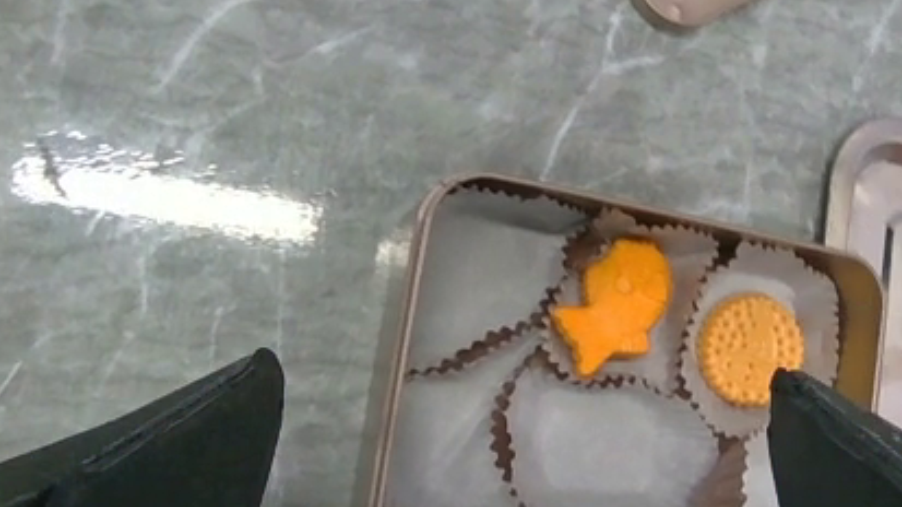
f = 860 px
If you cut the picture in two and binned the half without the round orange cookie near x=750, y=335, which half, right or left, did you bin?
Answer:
Left
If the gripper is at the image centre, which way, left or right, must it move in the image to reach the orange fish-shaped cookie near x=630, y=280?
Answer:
Right
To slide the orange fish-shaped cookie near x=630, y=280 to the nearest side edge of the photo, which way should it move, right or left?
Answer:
Right
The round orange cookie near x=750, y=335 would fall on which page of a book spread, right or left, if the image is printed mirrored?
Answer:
Left
